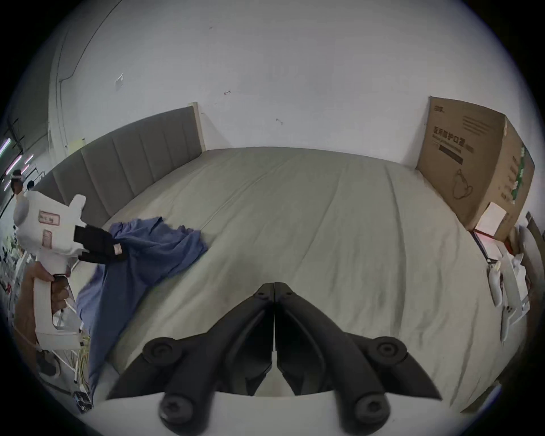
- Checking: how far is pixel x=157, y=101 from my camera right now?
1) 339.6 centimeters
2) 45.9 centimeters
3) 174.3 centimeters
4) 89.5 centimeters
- 4
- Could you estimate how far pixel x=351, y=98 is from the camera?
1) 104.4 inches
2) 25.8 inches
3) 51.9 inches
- 2
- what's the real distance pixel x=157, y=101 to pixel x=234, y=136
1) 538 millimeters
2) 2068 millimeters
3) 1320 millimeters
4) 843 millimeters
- 4
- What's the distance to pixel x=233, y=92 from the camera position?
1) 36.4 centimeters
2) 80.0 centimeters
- 2
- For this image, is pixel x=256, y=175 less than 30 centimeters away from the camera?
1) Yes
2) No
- 2
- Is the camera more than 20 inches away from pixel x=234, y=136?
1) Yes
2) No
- 1
